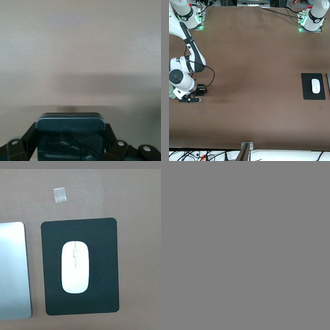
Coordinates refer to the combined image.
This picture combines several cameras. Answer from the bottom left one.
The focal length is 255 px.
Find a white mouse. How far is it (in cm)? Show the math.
Pixel: (74, 267)
Edge pixels: (75, 241), (75, 293)
Size in pixels = 293 - 241 = 52 px
Real size ~ 11.5 cm
Distance = focal length * real size / size in pixels = 255 * 11.5 / 52 = 56.4 cm
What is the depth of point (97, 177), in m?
0.532
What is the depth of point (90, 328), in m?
0.570
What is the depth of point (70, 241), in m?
0.548
